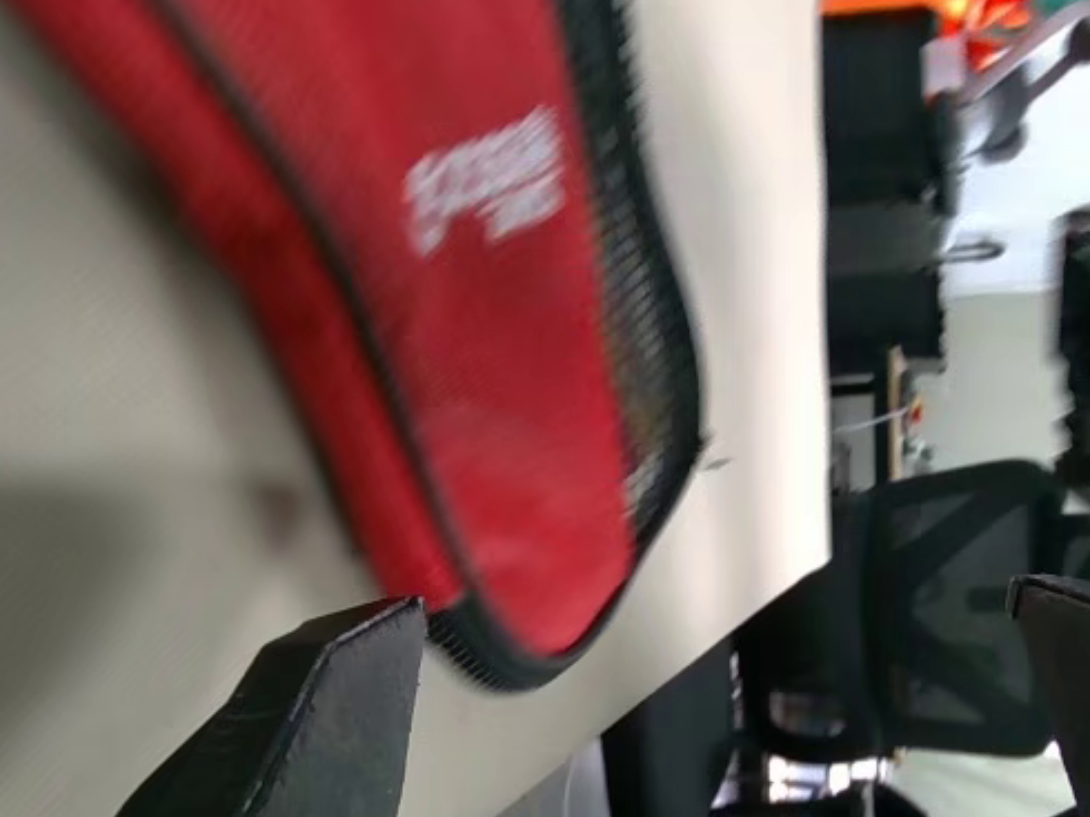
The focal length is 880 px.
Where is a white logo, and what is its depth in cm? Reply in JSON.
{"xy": [499, 174], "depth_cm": 14.8}
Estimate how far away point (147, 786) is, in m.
0.06
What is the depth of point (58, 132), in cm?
9.1
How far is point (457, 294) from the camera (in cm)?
13.7
